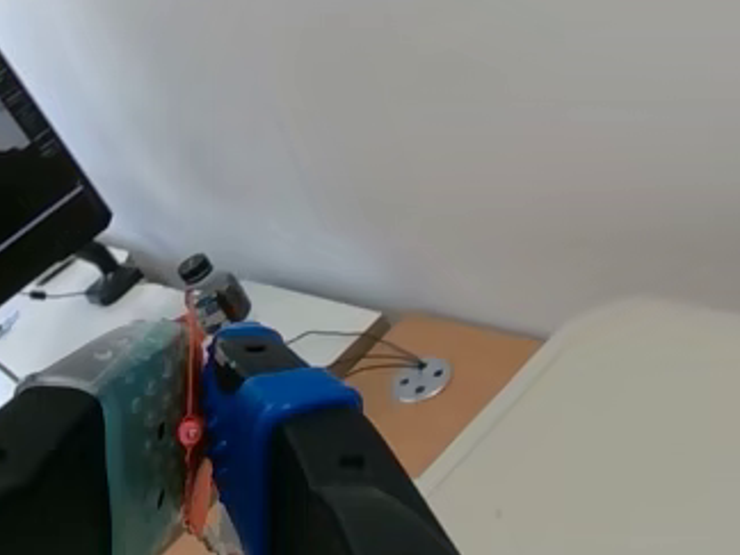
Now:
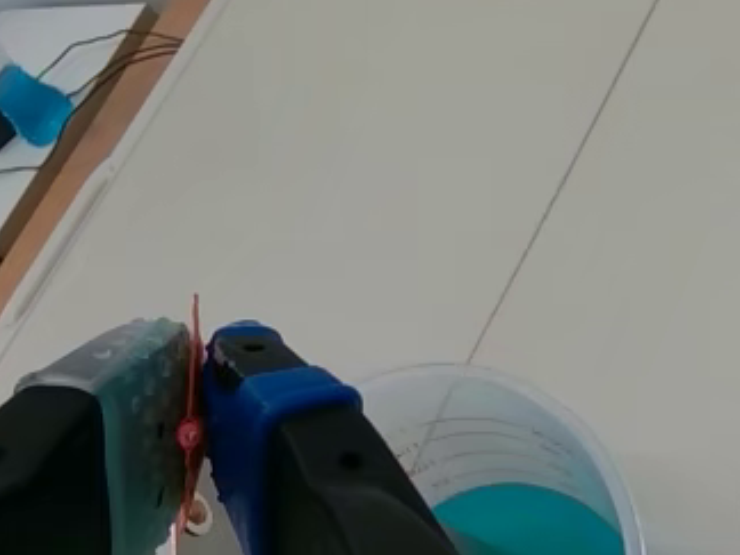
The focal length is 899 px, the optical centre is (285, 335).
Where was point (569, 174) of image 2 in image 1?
out of view
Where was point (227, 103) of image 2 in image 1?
[527, 478]
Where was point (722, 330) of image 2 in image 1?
out of view
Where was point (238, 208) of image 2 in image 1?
out of view
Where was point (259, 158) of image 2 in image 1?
[557, 537]
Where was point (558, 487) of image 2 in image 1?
out of view
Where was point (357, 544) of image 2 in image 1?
on the gripper
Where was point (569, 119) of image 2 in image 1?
out of view
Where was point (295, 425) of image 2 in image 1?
on the gripper
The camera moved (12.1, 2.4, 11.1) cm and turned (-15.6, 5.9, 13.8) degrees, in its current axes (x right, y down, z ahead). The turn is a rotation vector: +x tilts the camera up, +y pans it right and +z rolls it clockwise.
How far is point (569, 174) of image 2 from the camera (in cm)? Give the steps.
Same point in image 1: out of view, so can't triangulate
Depth ~ 32.1 cm
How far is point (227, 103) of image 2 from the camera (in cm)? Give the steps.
Same point in image 1: (527, 478)
Lens distortion: small
Corrected for the turn = (527, 478) rotated by (15.6, -5.9, -13.8) degrees = (428, 184)
Parallax in x = 428 - 227 = 201 px
Pixels from centre = 428 - 285 = 143 px
Depth = (focal length * move right - pixels from centre * move ahead) / parallax = (899 * 12.1 - 143 * 11.1) / 201 = (10877.9 - 1587.3) / 201 = 9290.6 / 201 = 46.2 cm
